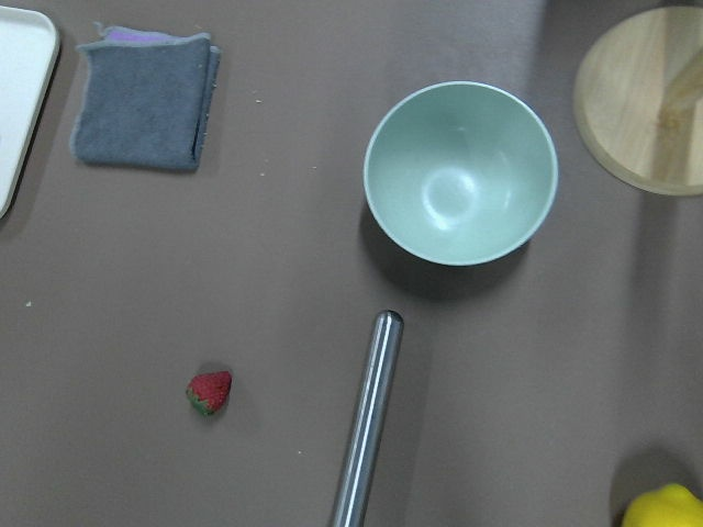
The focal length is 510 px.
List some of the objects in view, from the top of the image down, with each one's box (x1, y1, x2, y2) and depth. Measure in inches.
white tray: [0, 5, 59, 217], 19.7 in
wooden paper towel holder: [573, 7, 703, 195], 15.3 in
gray cloth: [70, 33, 221, 171], 18.1 in
light green bowl: [364, 81, 558, 266], 16.0 in
silver metal rod: [332, 311, 403, 527], 14.5 in
red strawberry: [186, 371, 232, 415], 15.5 in

